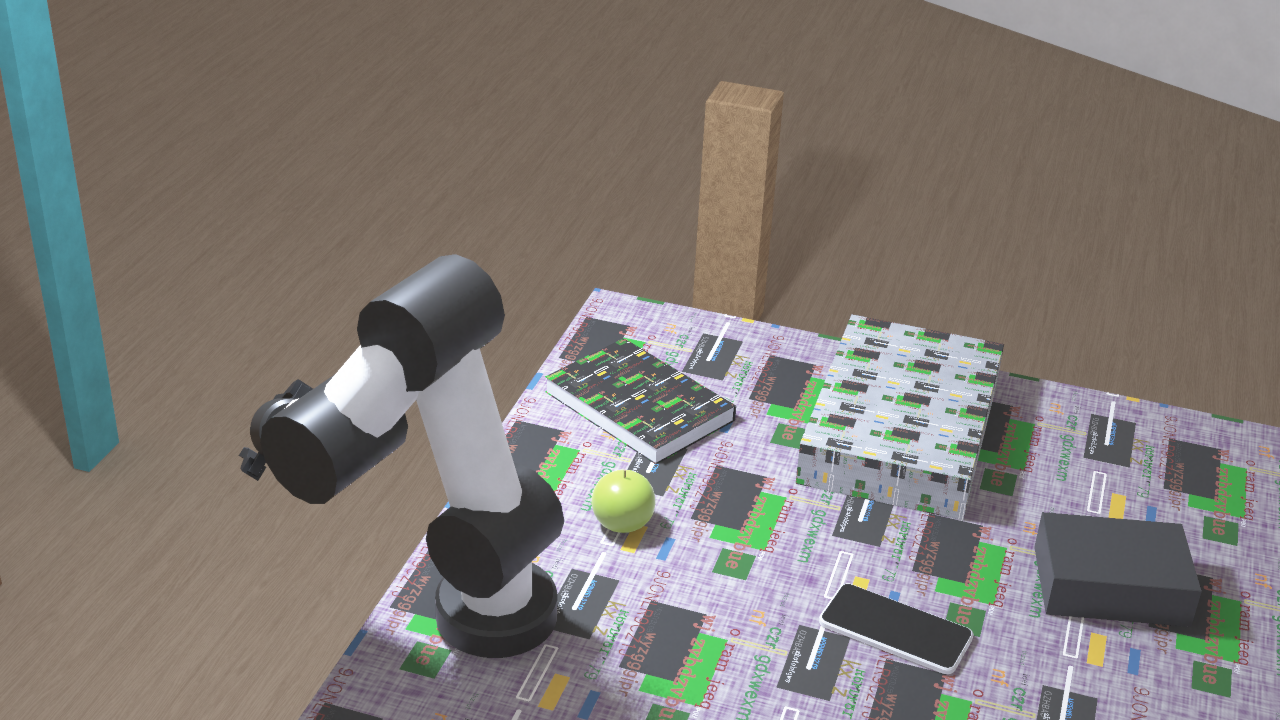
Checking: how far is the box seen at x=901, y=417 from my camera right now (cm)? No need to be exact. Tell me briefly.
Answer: Close to 188 centimetres.
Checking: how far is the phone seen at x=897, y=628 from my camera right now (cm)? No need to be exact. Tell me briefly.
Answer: Close to 167 centimetres.
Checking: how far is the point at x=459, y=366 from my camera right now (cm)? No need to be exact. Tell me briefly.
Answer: Close to 151 centimetres.
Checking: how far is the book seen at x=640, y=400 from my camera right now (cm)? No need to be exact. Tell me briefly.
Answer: Close to 195 centimetres.
